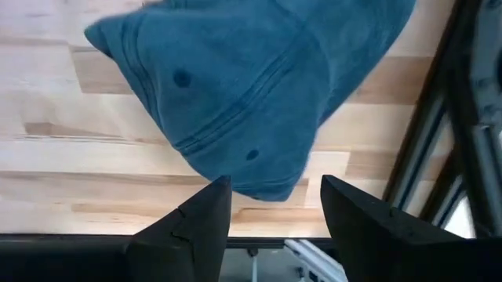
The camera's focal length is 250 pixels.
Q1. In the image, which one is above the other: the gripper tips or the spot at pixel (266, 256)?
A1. the gripper tips

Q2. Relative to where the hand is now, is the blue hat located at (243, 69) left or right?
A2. left

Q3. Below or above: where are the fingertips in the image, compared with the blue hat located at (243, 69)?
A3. below

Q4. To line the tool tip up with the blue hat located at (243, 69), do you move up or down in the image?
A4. up

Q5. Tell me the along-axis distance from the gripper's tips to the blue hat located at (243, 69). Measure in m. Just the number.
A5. 0.07

